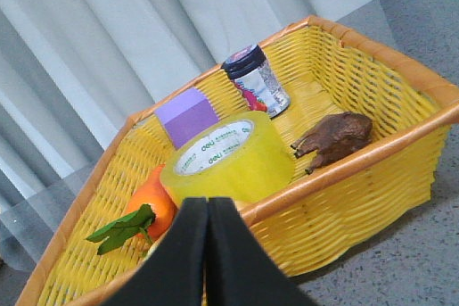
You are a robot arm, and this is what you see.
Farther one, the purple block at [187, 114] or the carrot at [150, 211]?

purple block

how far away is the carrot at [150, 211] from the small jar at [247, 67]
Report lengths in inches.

7.5

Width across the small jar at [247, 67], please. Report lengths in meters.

0.040

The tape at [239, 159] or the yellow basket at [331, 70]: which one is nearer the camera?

tape

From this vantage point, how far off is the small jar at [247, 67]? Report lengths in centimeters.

47.0

